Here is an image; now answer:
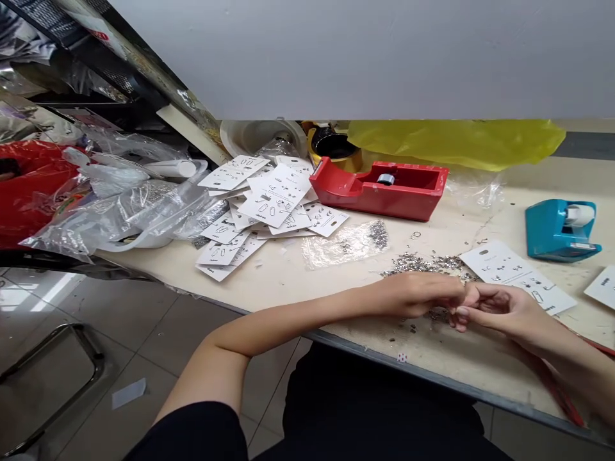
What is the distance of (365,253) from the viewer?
0.332 meters

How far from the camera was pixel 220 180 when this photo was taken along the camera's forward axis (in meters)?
0.386

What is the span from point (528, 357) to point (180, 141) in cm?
74.9

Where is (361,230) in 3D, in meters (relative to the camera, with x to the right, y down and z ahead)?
(0.099, 0.000, 0.354)

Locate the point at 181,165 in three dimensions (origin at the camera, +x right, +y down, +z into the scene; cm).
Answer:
(-23.4, -16.5, 43.3)

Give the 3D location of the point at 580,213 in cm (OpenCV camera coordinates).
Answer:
(35.1, -2.9, 20.3)

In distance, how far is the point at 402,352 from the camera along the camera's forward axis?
9.98 inches

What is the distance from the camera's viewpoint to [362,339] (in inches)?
10.91

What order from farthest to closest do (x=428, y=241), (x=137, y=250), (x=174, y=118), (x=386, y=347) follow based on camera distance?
(x=137, y=250), (x=174, y=118), (x=428, y=241), (x=386, y=347)

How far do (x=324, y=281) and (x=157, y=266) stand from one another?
0.339 metres

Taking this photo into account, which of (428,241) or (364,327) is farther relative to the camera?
(428,241)

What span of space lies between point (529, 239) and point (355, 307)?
0.299m

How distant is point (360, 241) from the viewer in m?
0.346

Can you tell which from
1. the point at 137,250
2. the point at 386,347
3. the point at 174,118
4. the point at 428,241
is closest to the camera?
the point at 386,347

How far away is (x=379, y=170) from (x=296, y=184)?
0.146 m

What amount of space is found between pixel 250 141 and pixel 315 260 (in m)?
0.380

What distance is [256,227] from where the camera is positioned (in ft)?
1.361

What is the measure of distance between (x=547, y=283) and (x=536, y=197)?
195mm

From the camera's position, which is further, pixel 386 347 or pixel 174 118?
pixel 174 118

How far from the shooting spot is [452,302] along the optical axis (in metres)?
0.192

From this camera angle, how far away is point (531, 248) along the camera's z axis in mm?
247

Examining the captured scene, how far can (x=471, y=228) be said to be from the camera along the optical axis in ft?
0.967
